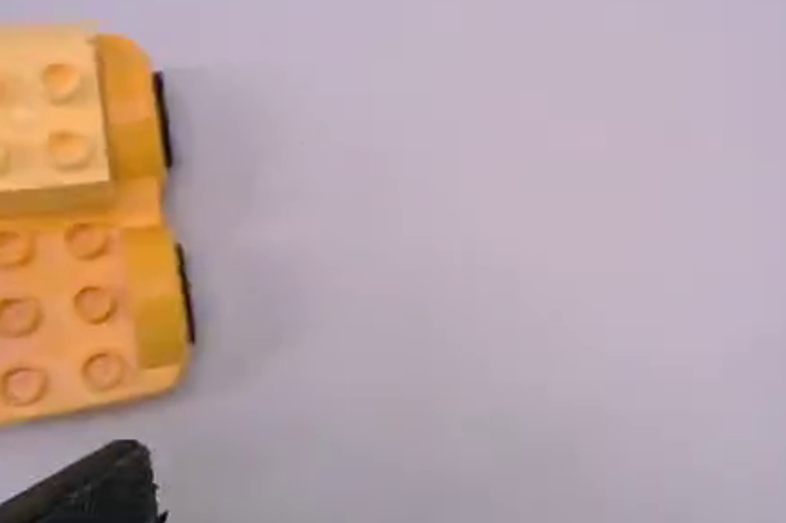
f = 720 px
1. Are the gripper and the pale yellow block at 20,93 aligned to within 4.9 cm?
Nope
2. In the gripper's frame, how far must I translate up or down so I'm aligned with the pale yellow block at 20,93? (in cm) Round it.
3 cm up
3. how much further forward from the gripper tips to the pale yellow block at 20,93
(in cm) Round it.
8 cm
